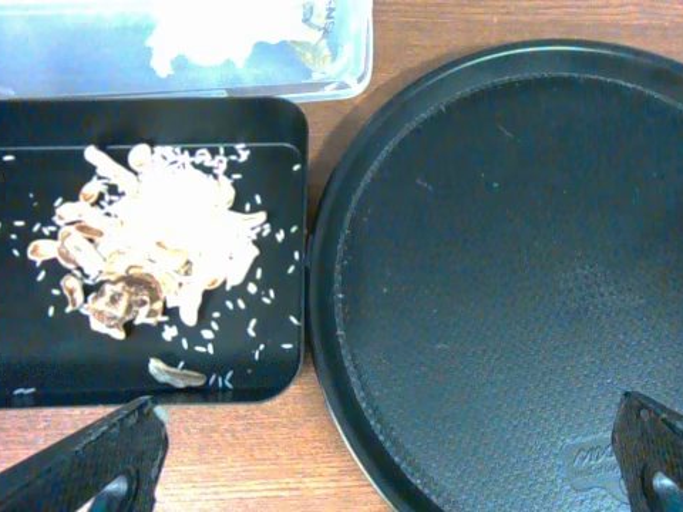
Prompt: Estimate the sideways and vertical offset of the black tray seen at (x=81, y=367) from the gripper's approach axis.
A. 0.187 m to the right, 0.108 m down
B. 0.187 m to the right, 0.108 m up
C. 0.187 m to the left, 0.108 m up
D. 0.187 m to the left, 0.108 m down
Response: D

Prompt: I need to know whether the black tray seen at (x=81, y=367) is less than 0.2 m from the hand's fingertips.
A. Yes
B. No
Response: B

